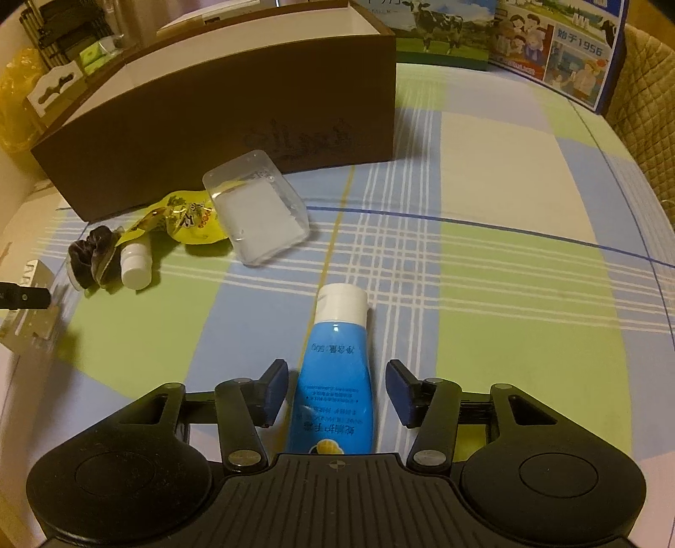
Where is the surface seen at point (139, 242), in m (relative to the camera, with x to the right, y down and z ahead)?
(-0.153, -0.039, 0.207)

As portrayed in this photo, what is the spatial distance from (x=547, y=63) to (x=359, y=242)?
0.466m

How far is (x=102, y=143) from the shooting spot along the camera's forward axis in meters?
0.192

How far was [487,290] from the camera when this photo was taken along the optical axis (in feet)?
0.620

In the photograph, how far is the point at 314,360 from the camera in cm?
13.6

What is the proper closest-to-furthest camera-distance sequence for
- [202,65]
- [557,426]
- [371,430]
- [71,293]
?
1. [557,426]
2. [371,430]
3. [202,65]
4. [71,293]

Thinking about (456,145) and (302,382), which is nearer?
(302,382)

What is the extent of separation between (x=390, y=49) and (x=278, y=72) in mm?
78

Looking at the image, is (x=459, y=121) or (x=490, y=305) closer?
(x=490, y=305)

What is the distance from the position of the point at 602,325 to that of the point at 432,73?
39.8cm

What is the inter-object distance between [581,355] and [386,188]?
0.192 meters

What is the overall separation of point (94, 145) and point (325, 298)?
24.6cm

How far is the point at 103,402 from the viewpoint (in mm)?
166

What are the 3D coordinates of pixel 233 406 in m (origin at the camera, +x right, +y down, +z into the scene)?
(-0.029, 0.032, 0.081)

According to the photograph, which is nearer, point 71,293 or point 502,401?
point 502,401

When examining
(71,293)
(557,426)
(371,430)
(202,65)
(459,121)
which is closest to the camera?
(557,426)

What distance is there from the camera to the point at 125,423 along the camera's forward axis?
2.50 inches

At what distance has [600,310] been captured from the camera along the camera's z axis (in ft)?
0.559

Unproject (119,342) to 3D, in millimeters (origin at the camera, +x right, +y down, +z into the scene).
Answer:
(-161, 37, 190)

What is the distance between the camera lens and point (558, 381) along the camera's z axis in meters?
0.152

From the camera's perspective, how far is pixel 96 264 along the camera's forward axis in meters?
0.196

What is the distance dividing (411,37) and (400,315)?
16.85 inches

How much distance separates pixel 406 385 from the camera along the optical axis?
0.108 metres
